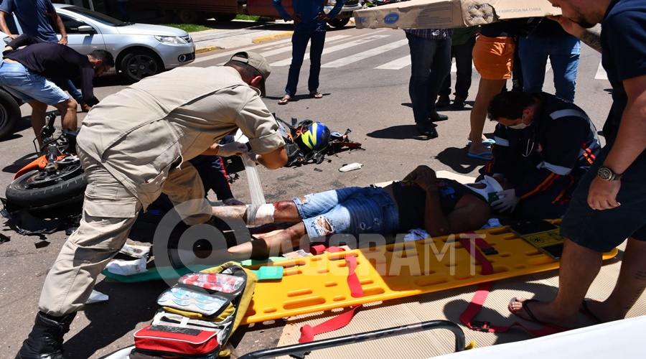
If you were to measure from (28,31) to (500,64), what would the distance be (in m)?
6.61

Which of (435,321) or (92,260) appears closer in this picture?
(435,321)

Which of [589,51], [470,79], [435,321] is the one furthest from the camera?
[589,51]

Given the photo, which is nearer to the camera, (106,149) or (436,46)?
(106,149)

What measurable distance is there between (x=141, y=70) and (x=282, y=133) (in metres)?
5.65

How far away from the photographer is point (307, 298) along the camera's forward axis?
3031 mm

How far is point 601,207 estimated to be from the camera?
2240mm

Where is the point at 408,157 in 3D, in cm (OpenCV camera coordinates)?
(95, -25, 560)

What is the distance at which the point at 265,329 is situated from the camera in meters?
2.96

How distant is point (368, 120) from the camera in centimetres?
704

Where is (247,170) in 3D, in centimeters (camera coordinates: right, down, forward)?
(-63, -8, 421)

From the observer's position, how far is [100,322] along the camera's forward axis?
10.0ft

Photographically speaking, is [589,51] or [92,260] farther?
[589,51]

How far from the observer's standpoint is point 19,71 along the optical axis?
528cm

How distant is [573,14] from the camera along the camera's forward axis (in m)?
2.19

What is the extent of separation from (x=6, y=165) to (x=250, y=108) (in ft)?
14.4

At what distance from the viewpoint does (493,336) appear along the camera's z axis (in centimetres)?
280

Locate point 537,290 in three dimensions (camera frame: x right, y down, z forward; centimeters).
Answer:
(137, 71, 319)

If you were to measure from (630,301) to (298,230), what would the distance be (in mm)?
2105

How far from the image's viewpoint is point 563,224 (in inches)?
102

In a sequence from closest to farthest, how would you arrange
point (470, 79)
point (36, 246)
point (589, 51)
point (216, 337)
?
point (216, 337)
point (36, 246)
point (470, 79)
point (589, 51)

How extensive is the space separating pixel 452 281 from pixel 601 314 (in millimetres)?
833

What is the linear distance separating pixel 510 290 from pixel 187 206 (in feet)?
7.47
